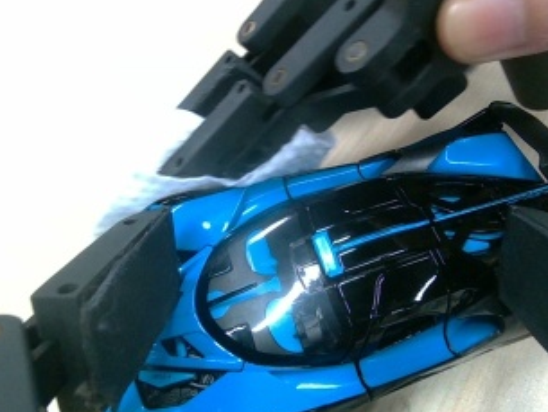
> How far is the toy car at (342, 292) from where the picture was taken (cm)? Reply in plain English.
The camera's distance to the toy car at (342, 292) comes out to 9.0 centimetres.
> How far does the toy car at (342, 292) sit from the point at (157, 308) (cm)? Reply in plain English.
As the crow flies, the point at (157, 308) to the toy car at (342, 292) is 4.0 centimetres.
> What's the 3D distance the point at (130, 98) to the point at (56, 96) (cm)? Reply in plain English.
The distance separating the point at (130, 98) and the point at (56, 96) is roughly 2.9 centimetres.
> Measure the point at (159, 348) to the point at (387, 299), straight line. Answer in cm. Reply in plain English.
The distance of the point at (159, 348) from the point at (387, 299) is about 5.2 centimetres.
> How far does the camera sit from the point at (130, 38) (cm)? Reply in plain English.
The range from the camera to the point at (130, 38) is 18.5 centimetres.
